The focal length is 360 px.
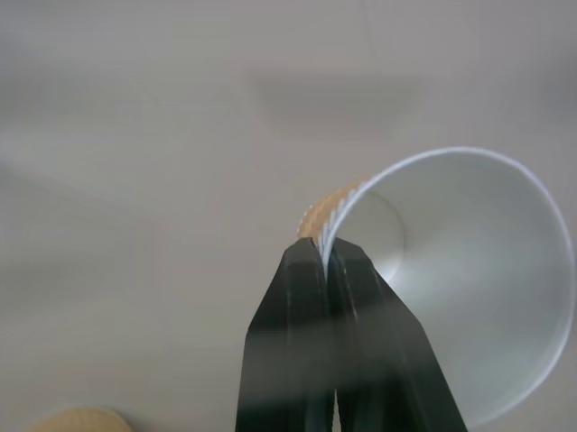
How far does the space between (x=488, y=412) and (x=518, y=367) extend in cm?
1.4

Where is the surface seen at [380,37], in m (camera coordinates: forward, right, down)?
(0.251, 0.065, -0.127)

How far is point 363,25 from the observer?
0.245 meters

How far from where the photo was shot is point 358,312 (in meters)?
0.065

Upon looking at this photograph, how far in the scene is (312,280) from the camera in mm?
70

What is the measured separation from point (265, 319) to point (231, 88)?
0.564 ft

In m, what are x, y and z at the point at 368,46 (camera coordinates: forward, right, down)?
(0.247, 0.056, -0.118)

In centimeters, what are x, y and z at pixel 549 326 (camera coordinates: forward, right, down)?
(8.5, 6.2, 2.6)

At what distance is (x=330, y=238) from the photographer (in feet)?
0.270

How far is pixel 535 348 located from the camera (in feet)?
0.280

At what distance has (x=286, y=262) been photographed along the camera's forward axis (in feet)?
0.247

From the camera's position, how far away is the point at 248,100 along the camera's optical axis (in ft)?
0.690

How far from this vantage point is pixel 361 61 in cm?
24.4

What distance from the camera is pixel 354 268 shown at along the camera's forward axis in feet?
0.240
